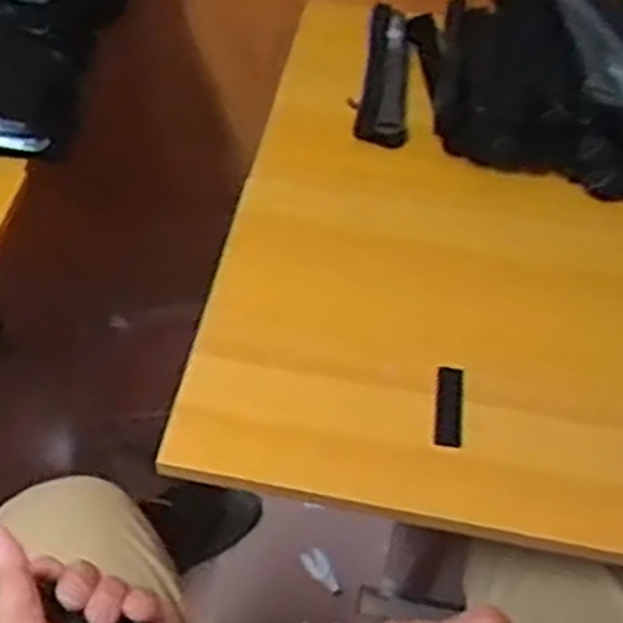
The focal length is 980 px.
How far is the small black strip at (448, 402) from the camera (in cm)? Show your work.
Opposite edges: (450, 367), (447, 447)
Actual size ≈ 5.6 cm
Apparent size = √((450 − 447)² + (447 − 367)²) = 80 px
Distance = focal length × actual size ÷ apparent size = 980 × 5.6 ÷ 80 = 68.6 cm
